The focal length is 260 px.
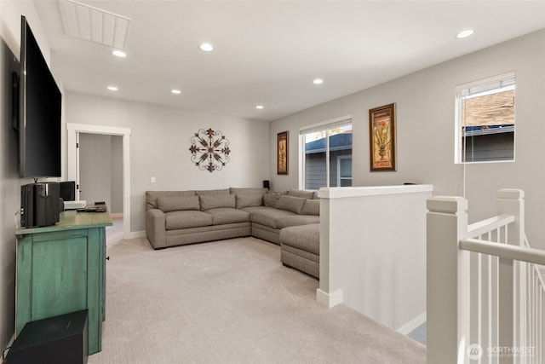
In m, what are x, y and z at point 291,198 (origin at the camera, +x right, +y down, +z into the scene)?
(0.37, 0.31, 5.04)

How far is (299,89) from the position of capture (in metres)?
4.25

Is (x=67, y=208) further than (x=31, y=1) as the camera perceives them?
Yes

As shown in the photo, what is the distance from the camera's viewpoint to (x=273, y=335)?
1893mm

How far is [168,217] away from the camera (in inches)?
165

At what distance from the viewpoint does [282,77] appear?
370cm

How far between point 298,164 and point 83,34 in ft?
13.4

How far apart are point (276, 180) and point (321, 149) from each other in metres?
1.55

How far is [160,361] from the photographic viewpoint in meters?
1.62

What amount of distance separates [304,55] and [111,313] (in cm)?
321

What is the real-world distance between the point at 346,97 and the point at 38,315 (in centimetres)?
459

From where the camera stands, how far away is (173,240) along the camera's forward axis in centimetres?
421

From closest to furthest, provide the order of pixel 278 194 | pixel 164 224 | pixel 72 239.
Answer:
pixel 72 239 → pixel 164 224 → pixel 278 194

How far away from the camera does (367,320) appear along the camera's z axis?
2.08 m

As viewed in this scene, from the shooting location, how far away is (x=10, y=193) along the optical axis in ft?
5.44

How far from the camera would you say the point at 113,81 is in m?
3.83

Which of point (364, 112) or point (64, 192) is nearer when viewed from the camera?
point (64, 192)

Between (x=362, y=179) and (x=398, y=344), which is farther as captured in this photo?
(x=362, y=179)

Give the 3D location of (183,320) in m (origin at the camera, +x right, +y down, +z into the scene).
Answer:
(-0.71, 1.10, 2.08)

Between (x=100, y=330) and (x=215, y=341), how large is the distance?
29.2 inches

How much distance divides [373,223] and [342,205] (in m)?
0.51

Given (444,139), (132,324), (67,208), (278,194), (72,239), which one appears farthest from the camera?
(278,194)

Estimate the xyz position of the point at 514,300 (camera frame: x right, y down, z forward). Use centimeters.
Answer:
(103, 51, 112)
